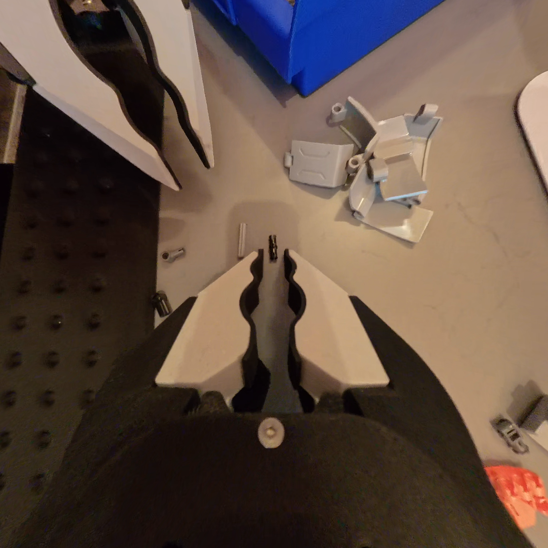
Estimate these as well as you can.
Range to pixel <62, 448>?
Answer:
0.129 metres
Say whether pixel <220, 376> sits closer to the lens than pixel <231, 117> does.
Answer:
yes
How far is pixel <411, 543> from me, looking through this camera?
Answer:
0.037 metres
depth from camera for pixel <484, 167>
Answer:
0.154 metres
Estimate depth: pixel <113, 276>.
Answer:
0.146 metres
